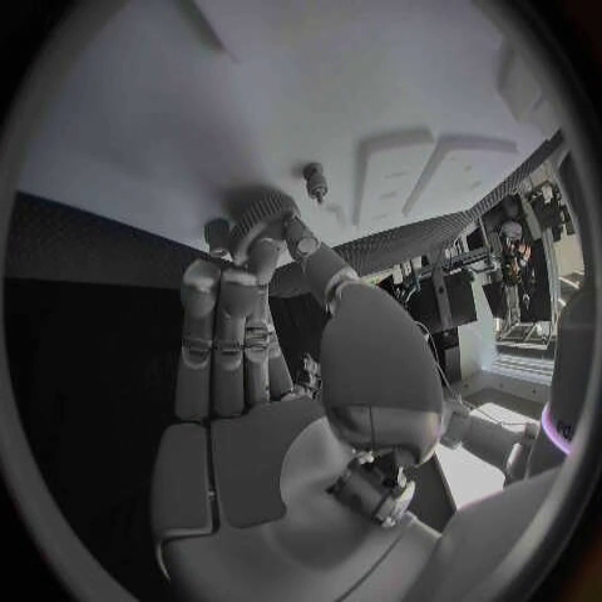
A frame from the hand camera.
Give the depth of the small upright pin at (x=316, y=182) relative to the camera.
About 3.7 inches.
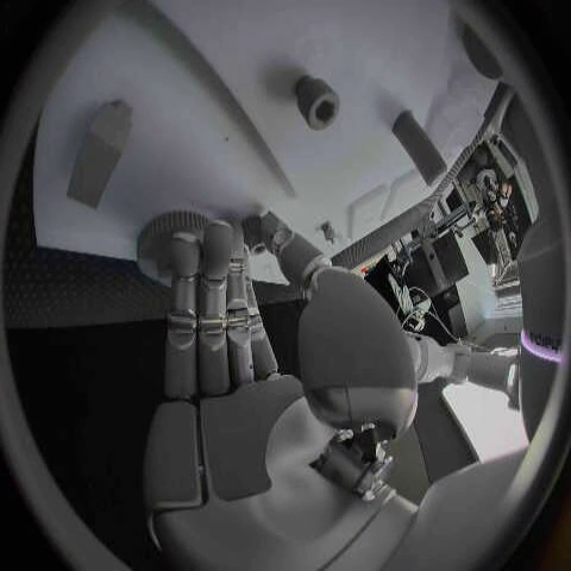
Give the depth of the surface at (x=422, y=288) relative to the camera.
About 35.3 inches.
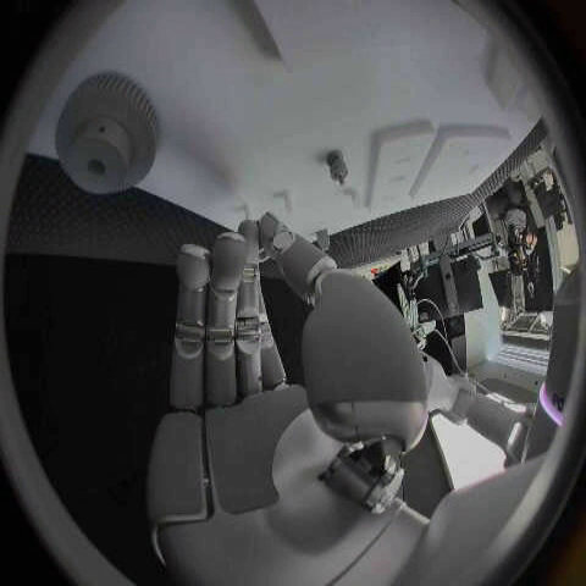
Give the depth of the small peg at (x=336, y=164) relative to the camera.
About 4.1 inches.
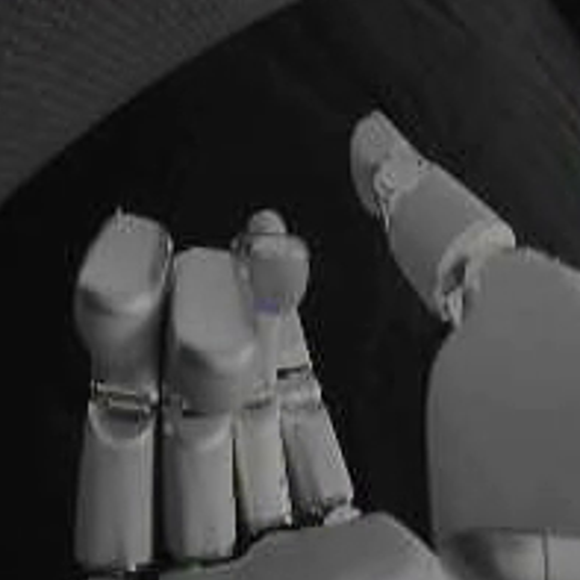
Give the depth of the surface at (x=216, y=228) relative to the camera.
About 28.2 inches.
